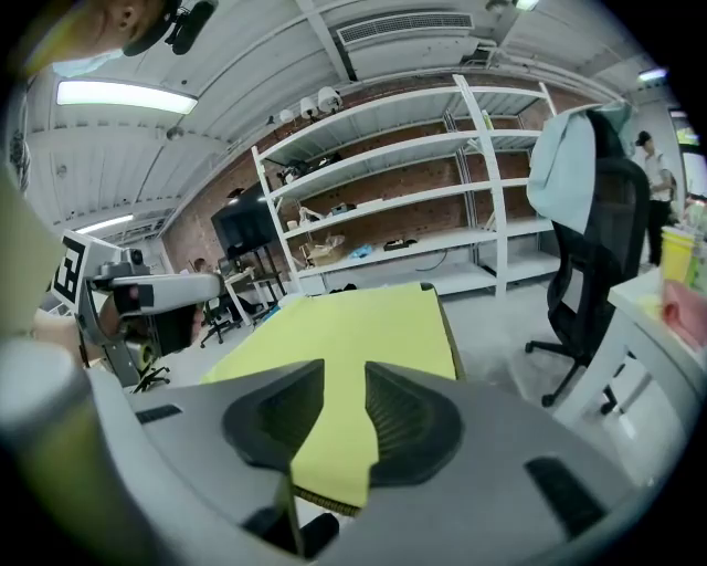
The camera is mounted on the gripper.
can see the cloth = True.
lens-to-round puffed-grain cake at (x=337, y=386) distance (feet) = No round puffed-grain cake in this image.
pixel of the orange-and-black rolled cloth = Not in frame.
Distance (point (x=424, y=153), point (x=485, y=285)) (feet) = 4.4
